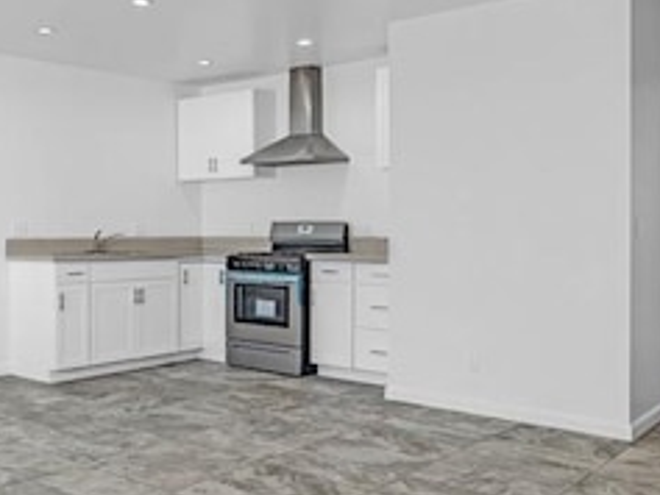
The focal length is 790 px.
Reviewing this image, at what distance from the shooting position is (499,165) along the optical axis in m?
4.81

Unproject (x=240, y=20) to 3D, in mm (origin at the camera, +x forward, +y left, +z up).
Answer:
(5059, 597, 1465)

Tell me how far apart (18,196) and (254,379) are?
2.32 m

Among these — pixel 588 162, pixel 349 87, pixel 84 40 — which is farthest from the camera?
pixel 349 87

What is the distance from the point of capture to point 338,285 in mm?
5947

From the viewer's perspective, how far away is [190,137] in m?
7.09

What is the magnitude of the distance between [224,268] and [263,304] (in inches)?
20.2

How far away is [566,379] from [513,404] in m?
0.35

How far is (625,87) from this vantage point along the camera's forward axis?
4426 mm

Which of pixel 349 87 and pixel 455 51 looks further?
pixel 349 87

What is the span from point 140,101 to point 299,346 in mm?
2647

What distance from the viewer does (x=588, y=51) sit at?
14.8 ft

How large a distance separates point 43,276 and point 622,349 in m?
3.77

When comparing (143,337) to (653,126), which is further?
(143,337)

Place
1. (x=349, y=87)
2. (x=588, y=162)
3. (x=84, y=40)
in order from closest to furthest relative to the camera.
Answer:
(x=588, y=162), (x=84, y=40), (x=349, y=87)

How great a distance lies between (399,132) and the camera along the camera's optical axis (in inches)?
203

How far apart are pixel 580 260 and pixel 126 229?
12.6 feet

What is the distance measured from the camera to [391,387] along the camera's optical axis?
525cm

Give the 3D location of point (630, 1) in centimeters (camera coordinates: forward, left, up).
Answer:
(440, -152, 128)

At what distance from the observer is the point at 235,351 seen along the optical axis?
21.2 ft

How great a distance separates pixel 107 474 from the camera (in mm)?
3593

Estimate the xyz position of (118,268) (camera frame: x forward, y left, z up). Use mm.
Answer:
(5953, 1653, -160)
